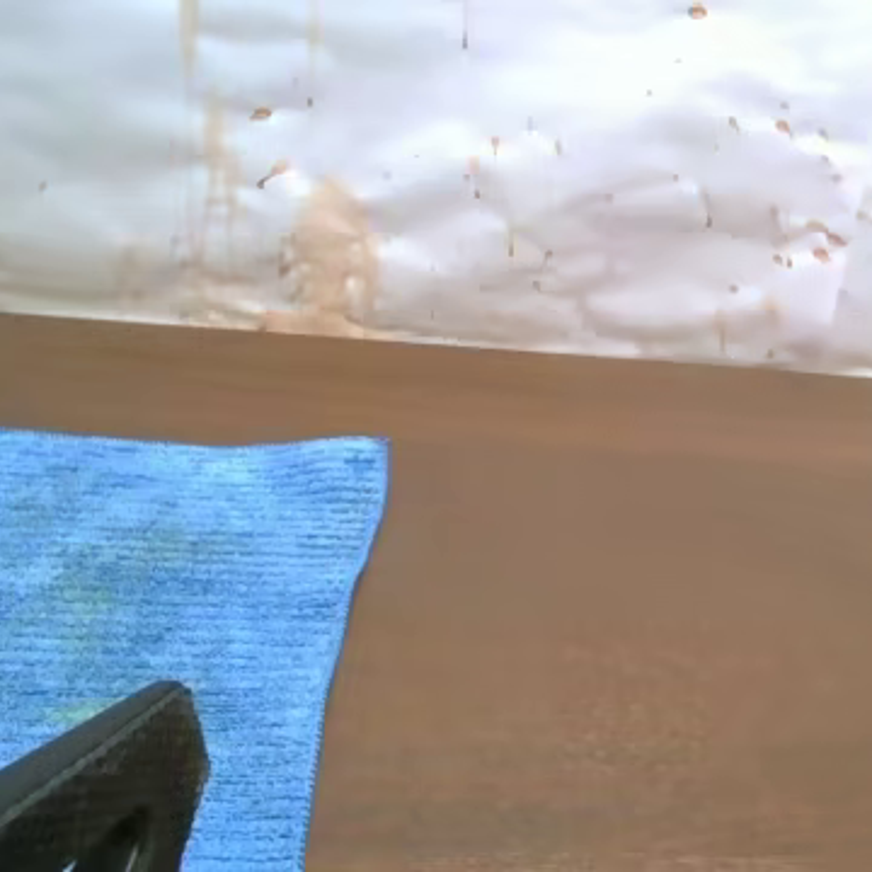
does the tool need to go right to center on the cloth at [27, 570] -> No
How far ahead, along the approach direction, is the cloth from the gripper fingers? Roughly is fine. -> About 0.20 m
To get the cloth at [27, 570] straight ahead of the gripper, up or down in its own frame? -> Down
